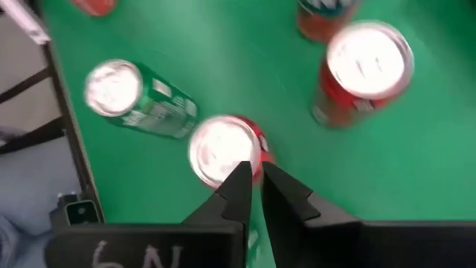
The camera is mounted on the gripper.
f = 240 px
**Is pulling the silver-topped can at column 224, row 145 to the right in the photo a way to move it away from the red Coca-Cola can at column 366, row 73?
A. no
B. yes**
A.

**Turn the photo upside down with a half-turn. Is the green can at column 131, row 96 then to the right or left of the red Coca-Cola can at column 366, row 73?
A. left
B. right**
B.

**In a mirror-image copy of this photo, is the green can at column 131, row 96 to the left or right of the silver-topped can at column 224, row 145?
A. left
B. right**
B.

